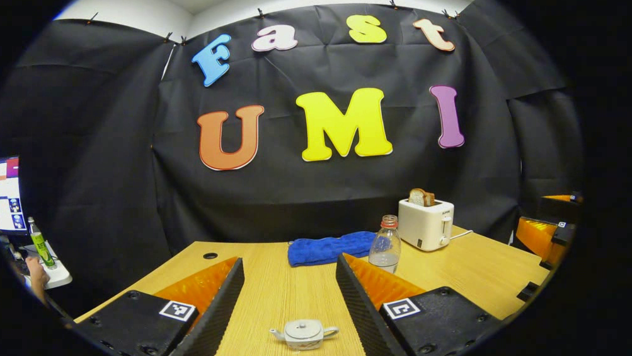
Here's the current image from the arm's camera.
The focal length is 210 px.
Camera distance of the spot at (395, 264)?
roughly 11.7 in
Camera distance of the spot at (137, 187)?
roughly 24.0 in
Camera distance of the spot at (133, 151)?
roughly 23.5 in
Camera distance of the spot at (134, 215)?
roughly 22.7 in
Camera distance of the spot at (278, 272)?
roughly 19.7 in
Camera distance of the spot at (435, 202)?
roughly 23.3 in
